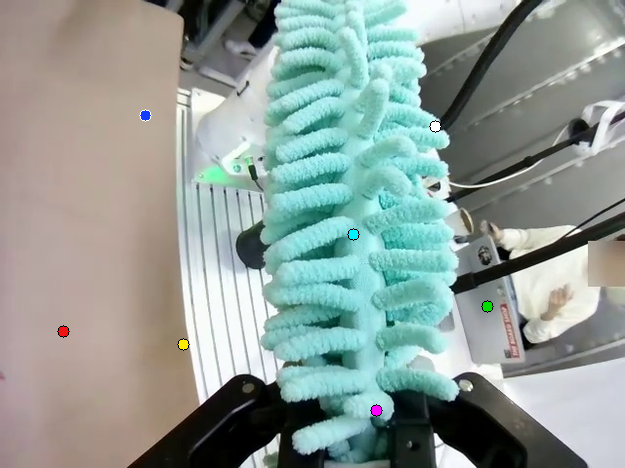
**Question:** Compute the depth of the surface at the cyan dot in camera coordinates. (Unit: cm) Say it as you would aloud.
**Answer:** eleven centimetres

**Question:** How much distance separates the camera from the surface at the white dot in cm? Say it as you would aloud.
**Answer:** thirteen centimetres

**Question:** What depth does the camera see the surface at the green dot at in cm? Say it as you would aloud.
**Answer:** eighty-two centimetres

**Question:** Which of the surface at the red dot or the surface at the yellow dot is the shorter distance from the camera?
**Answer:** the surface at the red dot

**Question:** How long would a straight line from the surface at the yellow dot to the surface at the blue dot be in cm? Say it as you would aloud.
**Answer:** thirty-three centimetres

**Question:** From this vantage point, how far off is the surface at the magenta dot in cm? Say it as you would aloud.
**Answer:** nine centimetres

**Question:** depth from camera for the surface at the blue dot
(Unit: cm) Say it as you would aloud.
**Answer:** forty-six centimetres

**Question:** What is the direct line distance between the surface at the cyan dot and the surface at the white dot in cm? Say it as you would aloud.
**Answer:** six centimetres

